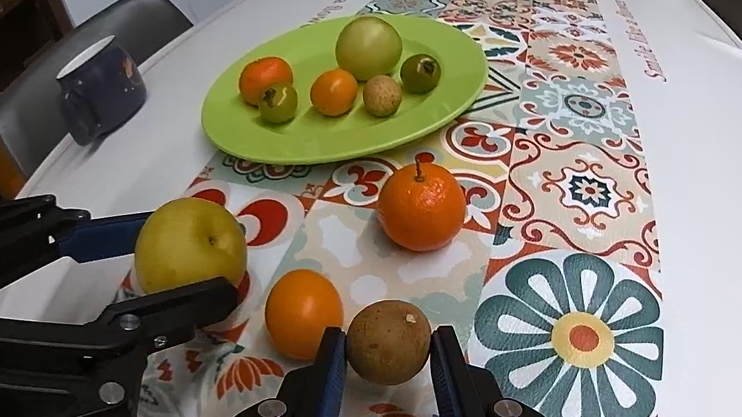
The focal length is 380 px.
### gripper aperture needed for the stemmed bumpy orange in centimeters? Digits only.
4.0

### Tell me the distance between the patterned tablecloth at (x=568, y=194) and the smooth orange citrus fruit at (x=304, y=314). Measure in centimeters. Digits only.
15.3

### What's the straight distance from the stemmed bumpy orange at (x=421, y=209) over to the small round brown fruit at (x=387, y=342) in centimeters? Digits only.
6.9

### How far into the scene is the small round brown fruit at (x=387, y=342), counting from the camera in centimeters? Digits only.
10.9

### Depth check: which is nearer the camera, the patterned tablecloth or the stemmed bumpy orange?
stemmed bumpy orange

